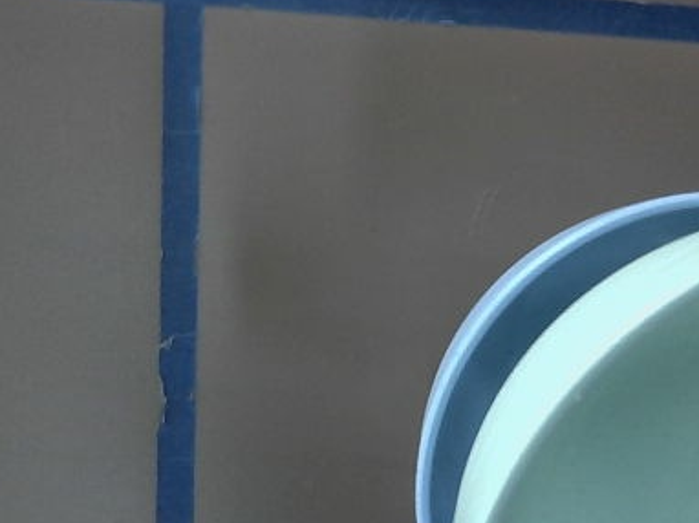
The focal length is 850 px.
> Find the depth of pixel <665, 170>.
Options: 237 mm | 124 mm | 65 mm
237 mm
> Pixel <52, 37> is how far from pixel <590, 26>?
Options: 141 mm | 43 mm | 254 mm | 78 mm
141 mm
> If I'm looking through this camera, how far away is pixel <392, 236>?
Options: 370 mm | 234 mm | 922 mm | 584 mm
234 mm
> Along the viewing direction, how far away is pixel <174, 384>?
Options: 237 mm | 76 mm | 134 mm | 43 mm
237 mm
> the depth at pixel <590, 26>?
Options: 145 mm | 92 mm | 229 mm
229 mm
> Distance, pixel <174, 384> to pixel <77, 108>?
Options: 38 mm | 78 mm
78 mm
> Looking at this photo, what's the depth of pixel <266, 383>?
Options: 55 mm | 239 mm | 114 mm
239 mm
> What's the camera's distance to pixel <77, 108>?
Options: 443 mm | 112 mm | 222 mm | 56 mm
222 mm
